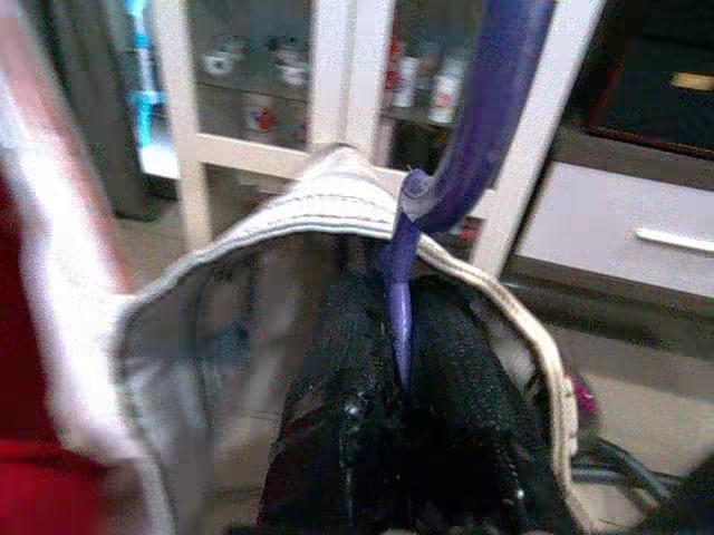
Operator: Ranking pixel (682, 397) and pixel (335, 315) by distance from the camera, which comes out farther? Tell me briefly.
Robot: Pixel (682, 397), I'd say.
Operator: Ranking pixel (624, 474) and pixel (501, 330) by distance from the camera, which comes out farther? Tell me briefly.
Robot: Pixel (624, 474), I'd say.
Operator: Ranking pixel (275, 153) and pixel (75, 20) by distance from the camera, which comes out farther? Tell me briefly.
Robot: Pixel (75, 20), I'd say.
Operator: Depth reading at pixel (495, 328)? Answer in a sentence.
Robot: It's about 91 mm away.
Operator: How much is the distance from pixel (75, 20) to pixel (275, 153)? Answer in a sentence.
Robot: I get 598 mm.
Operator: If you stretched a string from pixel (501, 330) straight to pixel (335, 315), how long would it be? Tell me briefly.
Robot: About 37 mm apart.
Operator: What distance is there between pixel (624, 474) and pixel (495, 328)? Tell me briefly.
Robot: Just about 976 mm.
